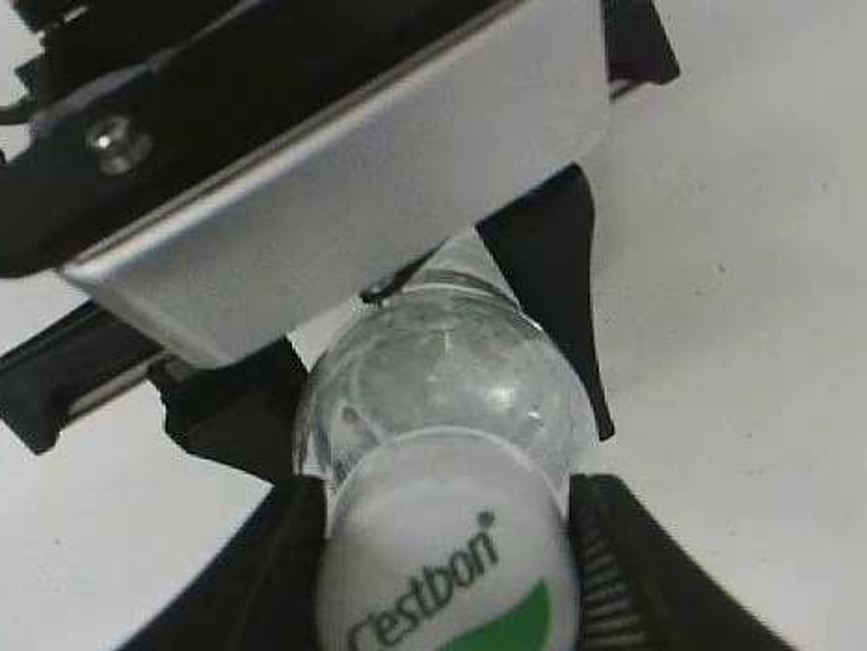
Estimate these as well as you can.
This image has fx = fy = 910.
jaw tip to the white cap @ (440,614) distance (millimetres): 24
